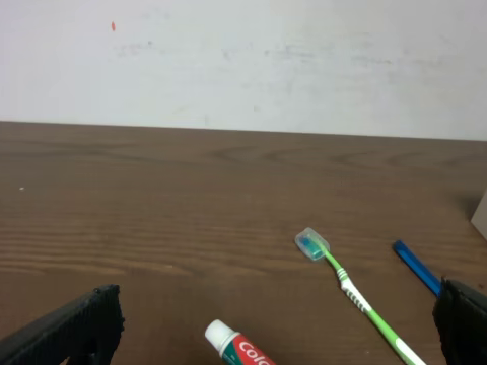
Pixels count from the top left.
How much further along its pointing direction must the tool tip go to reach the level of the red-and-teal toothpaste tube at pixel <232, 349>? 8.6 centimetres
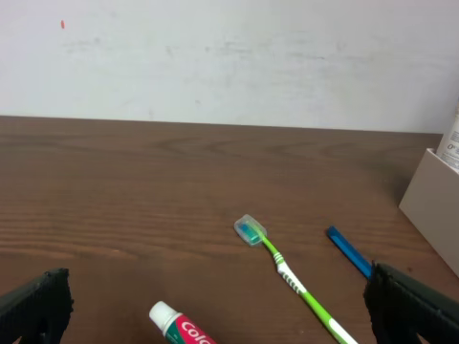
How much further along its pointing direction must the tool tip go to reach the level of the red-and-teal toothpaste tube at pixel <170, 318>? 9.5 centimetres
